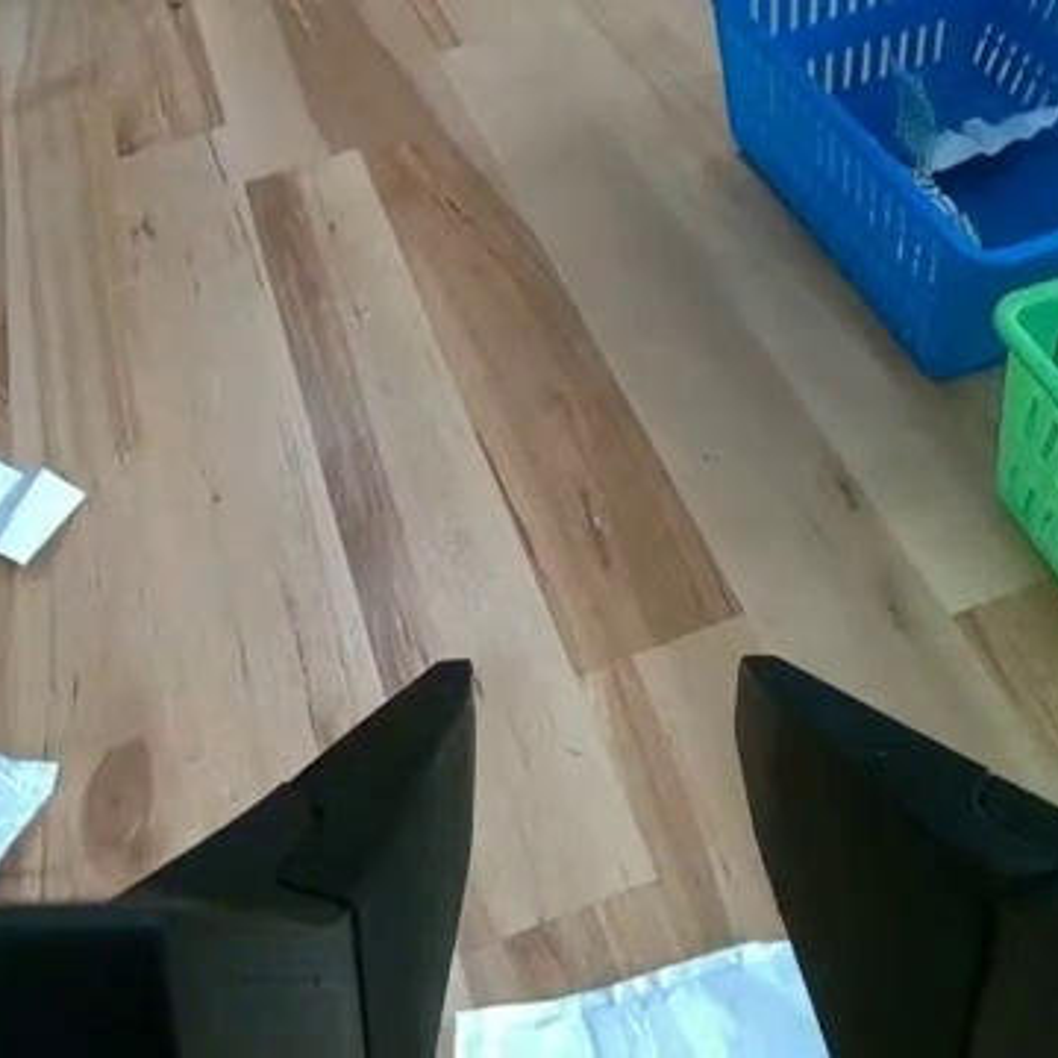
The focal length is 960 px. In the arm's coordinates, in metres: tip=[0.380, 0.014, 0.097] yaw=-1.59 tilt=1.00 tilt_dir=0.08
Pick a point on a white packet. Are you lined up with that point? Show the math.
White packet: pixel (648, 1009)
Going straight down, the gripper lands at: (662, 927)
Offset right in the image ≈ -0.004 m
Offset up in the image ≈ -0.015 m
Image right, in the arm's axes = (cos(yaw), sin(yaw)) = (cos(-1.59), sin(-1.59)) = (-0.019, -1.000)
Image up, in the arm's axes = (-sin(yaw), cos(yaw)) = (1.000, -0.019)
Move = offset right × image right + offset up × image up = -0.004 × (-0.019, -1.000) + (-0.015) × (1.000, -0.019) = (-0.015, 0.004) m
Target = tip + move = (0.380, 0.014) + (-0.015, 0.004) = (0.365, 0.018) m
Length of the move = √((-0.015)² + 0.004²) = 0.016 m
Lined up (within 0.02 m)? 0.016 < 0.02, so yes
